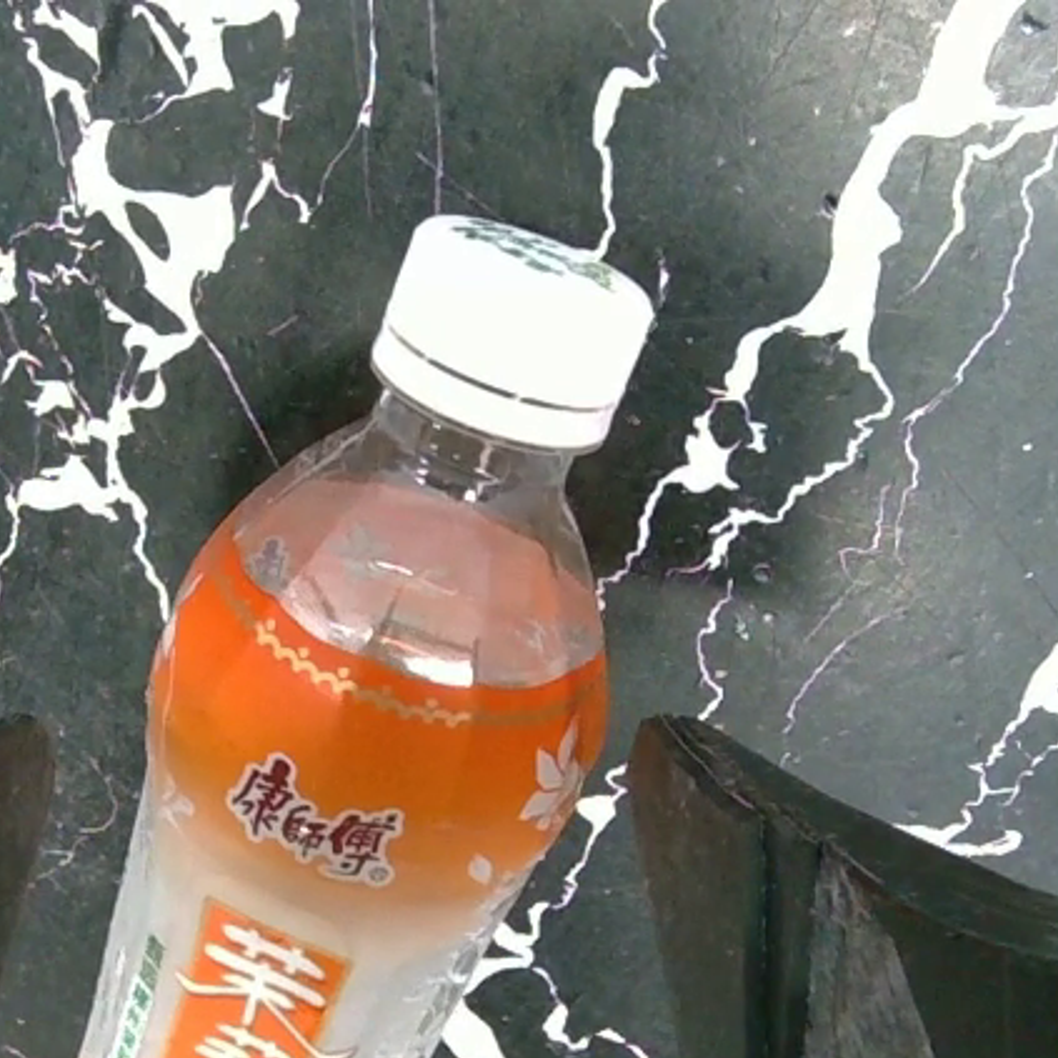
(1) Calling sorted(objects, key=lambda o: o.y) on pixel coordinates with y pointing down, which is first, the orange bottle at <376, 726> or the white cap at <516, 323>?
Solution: The white cap
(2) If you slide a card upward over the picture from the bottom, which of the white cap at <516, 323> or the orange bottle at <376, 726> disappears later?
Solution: The white cap
